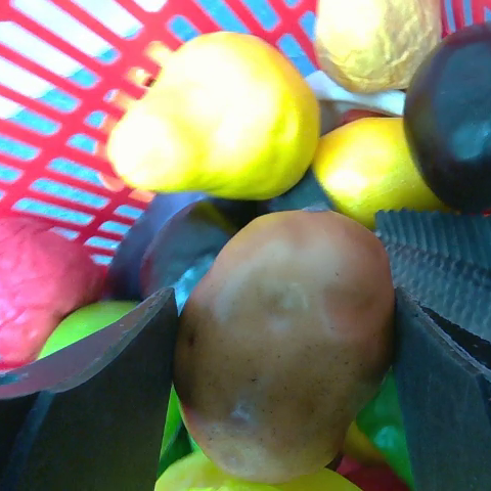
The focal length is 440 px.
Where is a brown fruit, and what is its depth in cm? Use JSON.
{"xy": [283, 352], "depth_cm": 11.5}
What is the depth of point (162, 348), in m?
0.121
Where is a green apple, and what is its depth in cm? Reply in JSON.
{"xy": [97, 314], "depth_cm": 20.0}
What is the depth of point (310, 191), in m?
0.203
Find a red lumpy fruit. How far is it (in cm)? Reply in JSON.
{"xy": [21, 275], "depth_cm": 19.6}
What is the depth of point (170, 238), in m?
0.193
